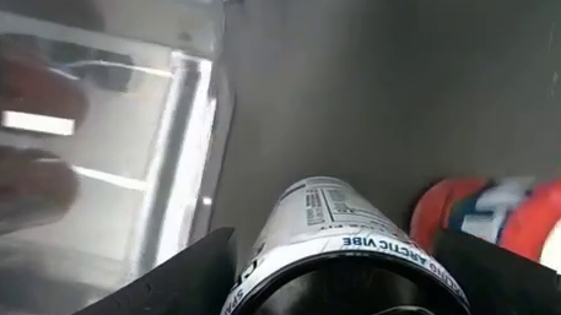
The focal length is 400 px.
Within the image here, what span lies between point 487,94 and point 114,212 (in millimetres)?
238

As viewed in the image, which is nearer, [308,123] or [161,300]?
[161,300]

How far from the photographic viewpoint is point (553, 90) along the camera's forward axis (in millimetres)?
240

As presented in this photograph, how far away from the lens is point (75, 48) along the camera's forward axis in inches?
9.75

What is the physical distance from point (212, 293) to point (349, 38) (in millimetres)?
198

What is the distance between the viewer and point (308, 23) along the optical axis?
24.6 cm

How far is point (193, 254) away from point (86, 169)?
0.184 meters

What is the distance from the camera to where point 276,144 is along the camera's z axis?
242 mm

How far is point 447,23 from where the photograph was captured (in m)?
0.244

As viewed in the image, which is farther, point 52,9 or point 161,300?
point 52,9

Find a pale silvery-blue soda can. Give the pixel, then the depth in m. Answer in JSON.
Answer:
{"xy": [329, 278], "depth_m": 0.077}

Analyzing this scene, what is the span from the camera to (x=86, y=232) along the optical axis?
0.241 metres

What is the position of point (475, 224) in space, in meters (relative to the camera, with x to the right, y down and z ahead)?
(0.077, 0.027, 0.151)

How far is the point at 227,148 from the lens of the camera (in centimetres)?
24.3

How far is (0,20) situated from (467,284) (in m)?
0.288

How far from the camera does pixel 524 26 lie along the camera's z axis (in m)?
0.243

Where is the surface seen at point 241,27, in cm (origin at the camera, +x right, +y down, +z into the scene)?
(-2.3, -7.9, 24.7)

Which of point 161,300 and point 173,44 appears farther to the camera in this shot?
point 173,44
